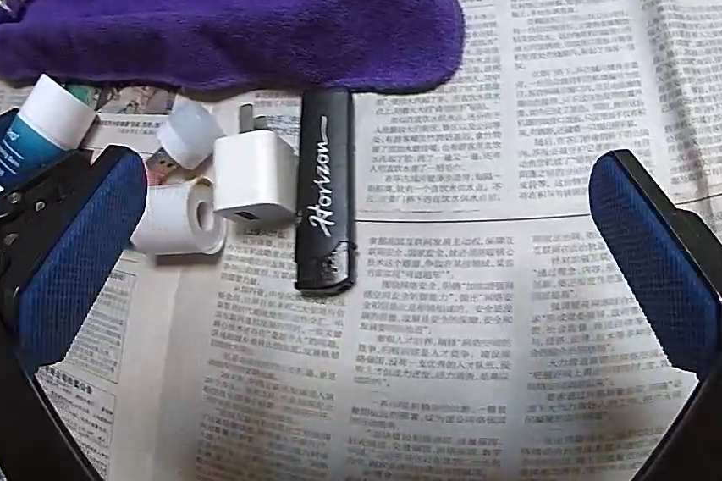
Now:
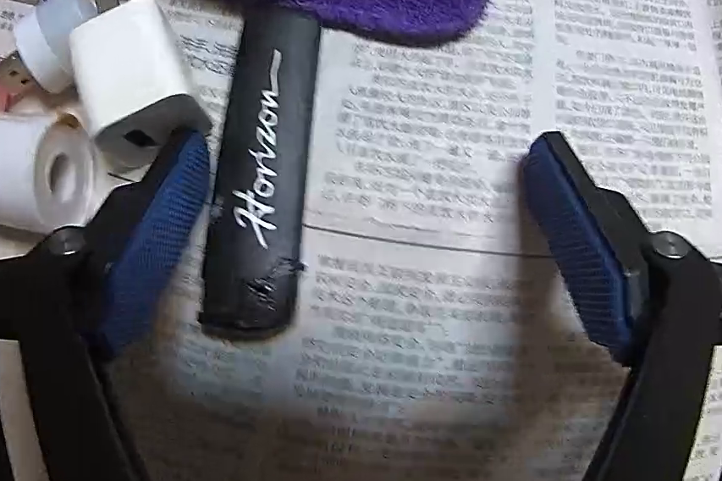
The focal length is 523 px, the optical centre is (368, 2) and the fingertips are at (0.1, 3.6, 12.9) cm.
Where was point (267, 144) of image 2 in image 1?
[324, 175]
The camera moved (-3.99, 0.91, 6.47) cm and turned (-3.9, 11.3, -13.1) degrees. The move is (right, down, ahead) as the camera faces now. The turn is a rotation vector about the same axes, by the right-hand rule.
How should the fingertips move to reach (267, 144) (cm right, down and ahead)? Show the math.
In image 1: (324, 175)
Lens distortion: small
With the camera's turn undone = (324, 175) rotated by (3.9, -11.3, 13.1) degrees = (184, 117)
Parallax in x = 184 − 267 = -83 px
Pixels from centre = 184 − 368 = -184 px
Depth = (focal length × move right − pixels from centre × move ahead) / parallax = (523 × (-3.99) − (-184) × 6.47) / (-83) = (-2086.77 − (-1190.48)) / (-83) = -896.29 / (-83) = 10.8 cm
Right of the camera ≈ -2.2 cm
Down from the camera ≈ 3.1 cm
From the fingertips = (right, down, depth) − fingertips = (-2.2, 3.1, 10.8) − (0.1, 3.6, 12.9) = (-2.3, -0.5, -2.1) cm
Between the fingers? maybe
